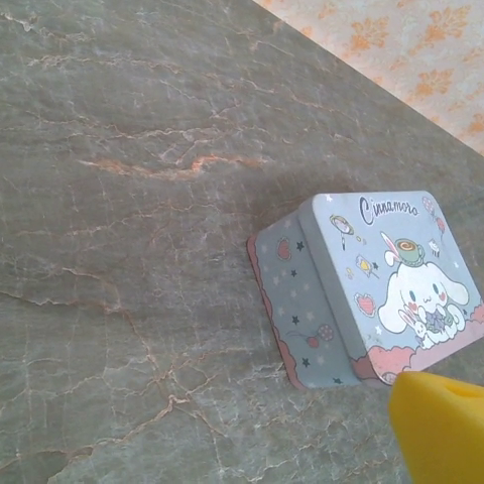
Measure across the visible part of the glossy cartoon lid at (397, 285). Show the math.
True size ≈ 12.7 cm
Edge pixels: (358, 193), (431, 363)
Apparent size = √((431 - 358)² + (363 - 193)²) = 185 px
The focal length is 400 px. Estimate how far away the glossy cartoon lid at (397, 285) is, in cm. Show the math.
Distance from the camera = focal length × true size / apparent size = 400 × 12.7 / 185 = 27.5 cm
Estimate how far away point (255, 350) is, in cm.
28.9
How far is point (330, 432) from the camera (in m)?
0.296
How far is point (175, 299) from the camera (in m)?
0.270
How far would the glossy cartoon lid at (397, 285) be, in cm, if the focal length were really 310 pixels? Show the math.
Distance from the camera = focal length × true size / apparent size = 310 × 12.7 / 185 = 21.3 cm
